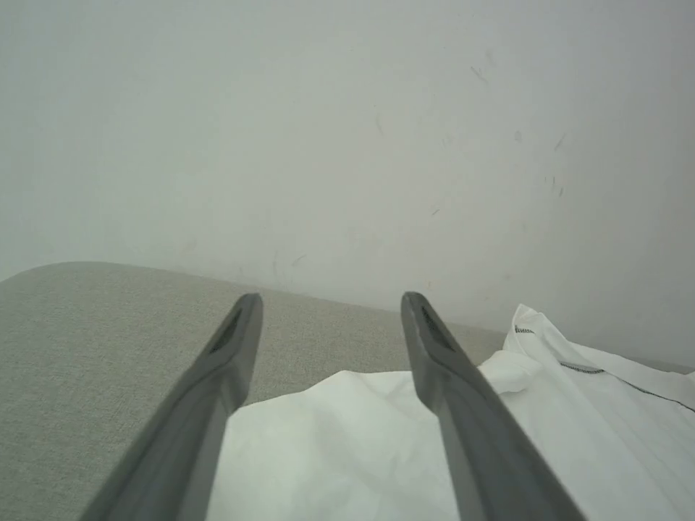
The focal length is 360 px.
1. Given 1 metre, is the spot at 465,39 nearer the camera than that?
Yes.
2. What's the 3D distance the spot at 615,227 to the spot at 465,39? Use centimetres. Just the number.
38.5
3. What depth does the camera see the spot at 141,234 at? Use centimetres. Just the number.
57.6
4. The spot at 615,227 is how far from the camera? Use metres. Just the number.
0.576
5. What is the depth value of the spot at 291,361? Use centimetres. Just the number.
32.7
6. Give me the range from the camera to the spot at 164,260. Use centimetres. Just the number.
59.4
